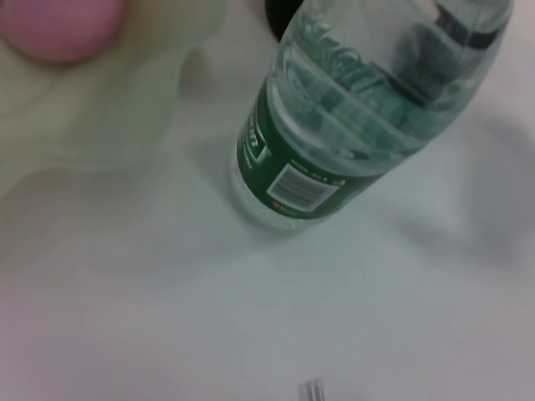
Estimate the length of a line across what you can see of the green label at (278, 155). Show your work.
Physical span ≈ 5.2 cm
Endpoints: (244, 128), (342, 206)
Apparent span = √((342 − 244)² + (206 − 128)²) = 125 px
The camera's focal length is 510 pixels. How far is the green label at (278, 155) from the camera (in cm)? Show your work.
Distance from the camera = focal length × physical span ÷ apparent span = 510 × 5.2 ÷ 125 = 21.2 cm
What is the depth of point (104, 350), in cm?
21.6
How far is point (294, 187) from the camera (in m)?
0.200
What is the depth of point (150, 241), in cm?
23.4
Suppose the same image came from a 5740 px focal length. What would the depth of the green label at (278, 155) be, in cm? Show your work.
Distance from the camera = focal length × physical span ÷ apparent span = 5740 × 5.2 ÷ 125 = 238.8 cm
